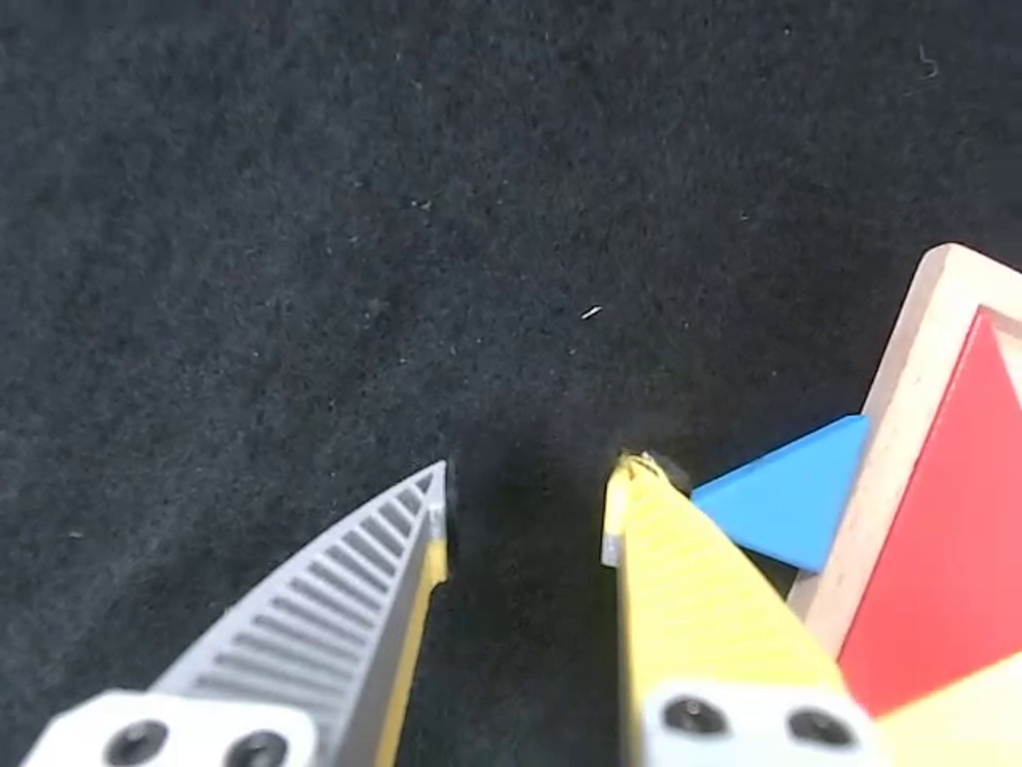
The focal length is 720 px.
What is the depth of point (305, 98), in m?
0.145
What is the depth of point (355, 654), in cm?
8.9
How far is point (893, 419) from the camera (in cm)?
14.9
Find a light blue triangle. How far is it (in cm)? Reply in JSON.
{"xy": [783, 488], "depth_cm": 14.6}
